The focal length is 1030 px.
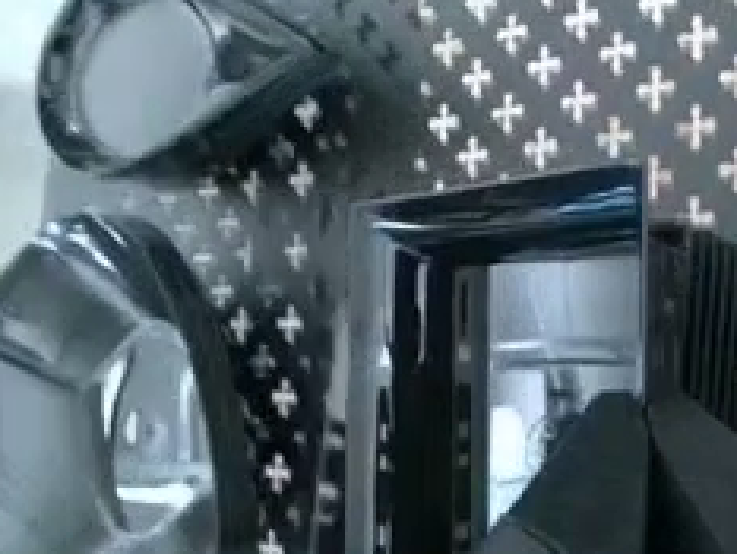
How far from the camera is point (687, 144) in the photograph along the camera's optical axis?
0.526ft

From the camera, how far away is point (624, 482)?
0.261 feet

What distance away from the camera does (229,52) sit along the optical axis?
227mm

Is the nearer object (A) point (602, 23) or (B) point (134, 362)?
(A) point (602, 23)

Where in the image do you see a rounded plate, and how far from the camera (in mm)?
(77,444), 237 mm

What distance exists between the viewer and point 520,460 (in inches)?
5.93

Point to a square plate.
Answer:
(507, 375)

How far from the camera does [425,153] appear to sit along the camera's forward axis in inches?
8.14

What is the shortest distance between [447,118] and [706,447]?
12.9 centimetres

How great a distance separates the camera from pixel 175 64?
239mm

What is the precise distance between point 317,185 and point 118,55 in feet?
0.20

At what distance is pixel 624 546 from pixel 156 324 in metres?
0.17

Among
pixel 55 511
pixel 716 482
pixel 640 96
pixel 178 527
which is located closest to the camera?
pixel 716 482

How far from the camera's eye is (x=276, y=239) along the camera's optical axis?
23.3 centimetres

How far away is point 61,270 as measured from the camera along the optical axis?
23.7 centimetres

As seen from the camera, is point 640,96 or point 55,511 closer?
point 640,96

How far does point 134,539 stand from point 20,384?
0.05m

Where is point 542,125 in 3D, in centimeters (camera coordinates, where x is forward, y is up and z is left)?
(18.6, 2.8, -3.2)

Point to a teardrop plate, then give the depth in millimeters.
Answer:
(169, 64), 240 millimeters

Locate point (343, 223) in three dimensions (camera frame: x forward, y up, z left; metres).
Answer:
(0.220, 0.011, 0.004)
